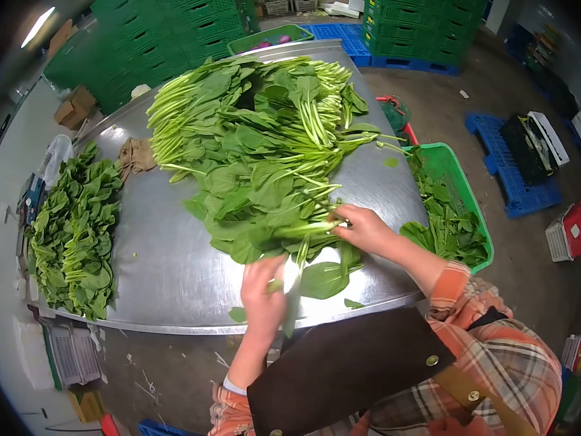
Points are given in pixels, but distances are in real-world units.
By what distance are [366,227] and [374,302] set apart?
0.23m

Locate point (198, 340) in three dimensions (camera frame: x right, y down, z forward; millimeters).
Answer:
(-567, 738, 1124)

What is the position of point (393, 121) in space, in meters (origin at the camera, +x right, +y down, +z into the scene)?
(0.623, -0.600, 1.173)

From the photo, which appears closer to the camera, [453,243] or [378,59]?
[453,243]

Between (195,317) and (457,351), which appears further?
(195,317)

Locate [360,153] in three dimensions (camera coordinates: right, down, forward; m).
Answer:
(0.201, -0.187, 0.604)

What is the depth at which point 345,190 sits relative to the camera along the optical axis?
572 millimetres

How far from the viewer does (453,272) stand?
28.1cm

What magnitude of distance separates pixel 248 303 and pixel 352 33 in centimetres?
289.2

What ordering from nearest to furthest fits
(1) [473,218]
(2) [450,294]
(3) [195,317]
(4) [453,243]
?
(2) [450,294], (3) [195,317], (1) [473,218], (4) [453,243]

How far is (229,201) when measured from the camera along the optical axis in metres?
0.54

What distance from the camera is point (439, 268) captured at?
29.5cm

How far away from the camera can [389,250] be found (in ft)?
1.10

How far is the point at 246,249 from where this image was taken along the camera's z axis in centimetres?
52.4

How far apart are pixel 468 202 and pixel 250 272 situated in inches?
37.80

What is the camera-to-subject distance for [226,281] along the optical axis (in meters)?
0.54

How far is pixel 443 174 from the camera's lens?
0.91 meters

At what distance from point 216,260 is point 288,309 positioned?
23.8cm

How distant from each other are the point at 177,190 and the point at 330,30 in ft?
8.62

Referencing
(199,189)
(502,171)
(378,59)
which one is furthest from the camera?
(378,59)

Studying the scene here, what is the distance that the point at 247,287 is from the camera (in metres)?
0.31

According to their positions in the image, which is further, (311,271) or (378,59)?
(378,59)

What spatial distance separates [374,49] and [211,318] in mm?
2429
